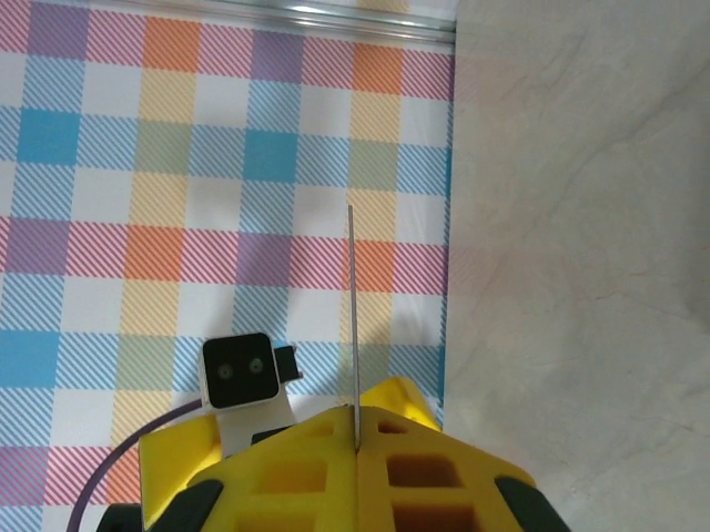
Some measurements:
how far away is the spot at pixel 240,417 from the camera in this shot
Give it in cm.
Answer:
Estimated at 24.3 centimeters.
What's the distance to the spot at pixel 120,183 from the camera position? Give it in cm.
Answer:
69.4 centimeters, roughly.
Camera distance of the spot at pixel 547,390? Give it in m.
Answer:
Approximately 0.407 meters.
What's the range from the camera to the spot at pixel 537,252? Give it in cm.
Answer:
43.8 centimeters.
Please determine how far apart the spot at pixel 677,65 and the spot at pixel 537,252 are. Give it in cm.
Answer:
Around 19.4 centimeters, point to point.
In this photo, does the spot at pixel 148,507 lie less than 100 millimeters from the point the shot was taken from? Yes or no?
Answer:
No
